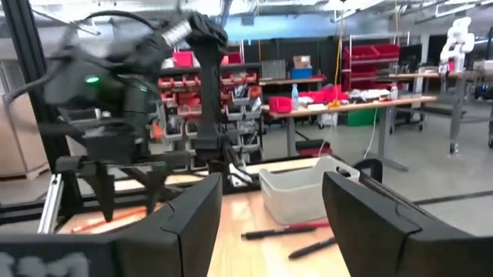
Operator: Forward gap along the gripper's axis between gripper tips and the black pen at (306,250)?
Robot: approximately 9.0 inches
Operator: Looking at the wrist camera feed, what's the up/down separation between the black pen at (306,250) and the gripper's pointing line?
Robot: down by 10.4 inches
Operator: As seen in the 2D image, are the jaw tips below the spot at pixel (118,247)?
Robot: no
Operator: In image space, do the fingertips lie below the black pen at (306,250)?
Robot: no
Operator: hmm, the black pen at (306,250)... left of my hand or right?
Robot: right
